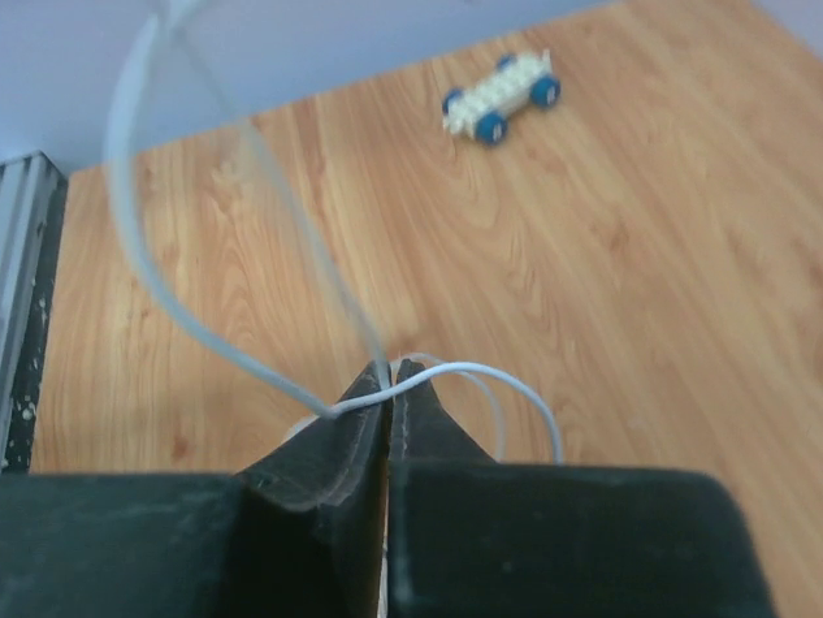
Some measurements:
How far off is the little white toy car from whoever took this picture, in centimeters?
48.1 centimeters
